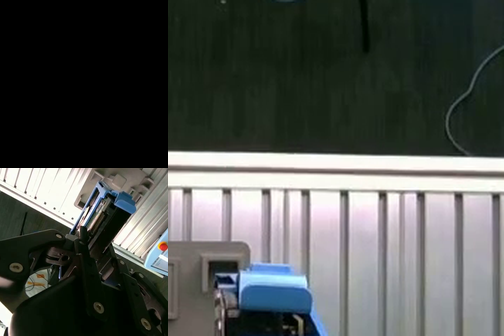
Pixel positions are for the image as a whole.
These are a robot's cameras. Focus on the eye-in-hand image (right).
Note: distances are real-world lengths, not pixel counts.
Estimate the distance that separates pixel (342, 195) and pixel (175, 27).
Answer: Roughly 0.99 meters.
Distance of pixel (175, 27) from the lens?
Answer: Roughly 1.40 meters.
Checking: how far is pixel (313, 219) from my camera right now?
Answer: Roughly 0.57 meters.
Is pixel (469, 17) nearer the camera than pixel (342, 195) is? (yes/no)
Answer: No.
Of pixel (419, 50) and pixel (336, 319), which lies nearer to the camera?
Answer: Pixel (336, 319).
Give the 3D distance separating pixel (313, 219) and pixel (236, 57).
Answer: Roughly 0.94 meters.
